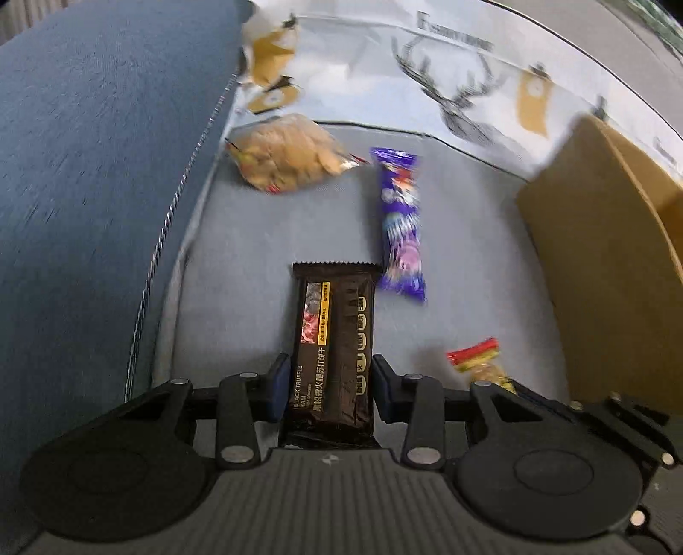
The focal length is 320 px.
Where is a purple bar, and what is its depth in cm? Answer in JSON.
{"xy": [401, 226], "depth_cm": 22.0}
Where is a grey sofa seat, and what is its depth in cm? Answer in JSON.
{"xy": [461, 256], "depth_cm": 24.1}
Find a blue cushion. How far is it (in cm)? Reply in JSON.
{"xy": [98, 171], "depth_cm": 9.5}
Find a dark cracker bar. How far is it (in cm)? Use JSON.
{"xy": [333, 346], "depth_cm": 15.5}
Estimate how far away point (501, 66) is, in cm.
34.8
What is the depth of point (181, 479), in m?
0.049
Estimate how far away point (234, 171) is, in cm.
25.3
